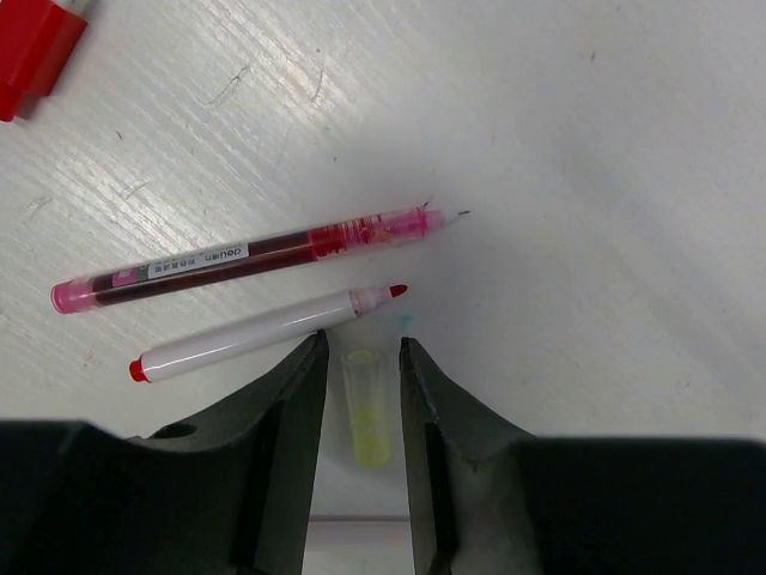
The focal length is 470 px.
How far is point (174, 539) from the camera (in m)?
0.047
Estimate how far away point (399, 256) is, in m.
0.147
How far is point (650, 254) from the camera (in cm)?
15.3
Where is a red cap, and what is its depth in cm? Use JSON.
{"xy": [41, 32], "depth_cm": 11.6}
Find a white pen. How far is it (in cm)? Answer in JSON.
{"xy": [206, 347], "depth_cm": 14.9}
